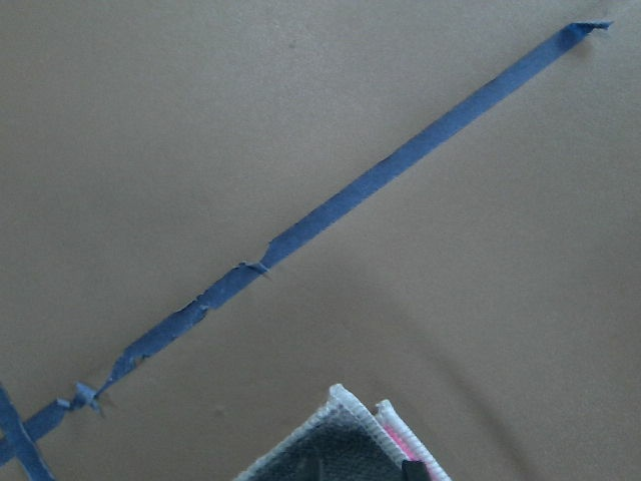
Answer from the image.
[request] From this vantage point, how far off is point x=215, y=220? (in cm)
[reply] 21.1
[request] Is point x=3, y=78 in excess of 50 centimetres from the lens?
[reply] Nope.
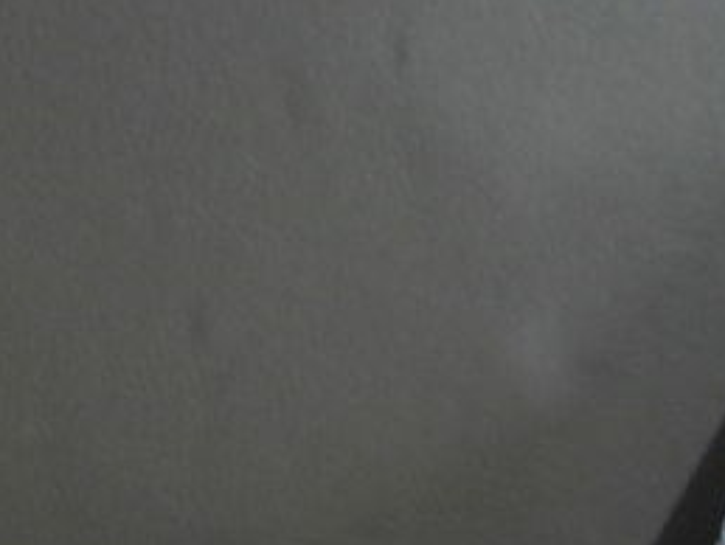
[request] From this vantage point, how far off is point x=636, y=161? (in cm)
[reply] 16.0
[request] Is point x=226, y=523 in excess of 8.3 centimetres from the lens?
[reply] Yep.
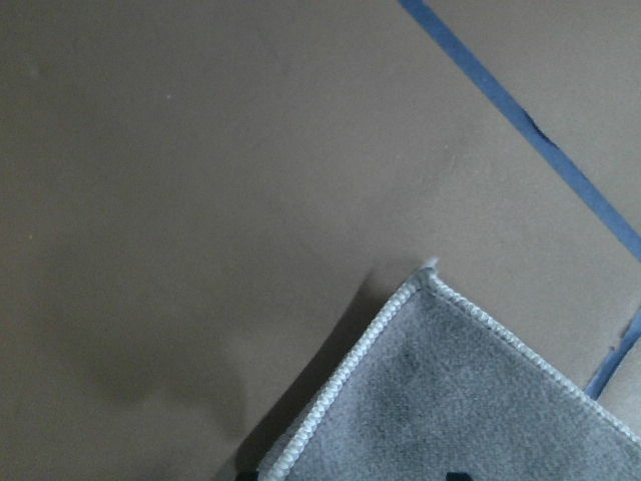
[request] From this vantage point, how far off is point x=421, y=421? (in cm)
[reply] 19.3
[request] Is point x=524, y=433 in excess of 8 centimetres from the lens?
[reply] Yep.
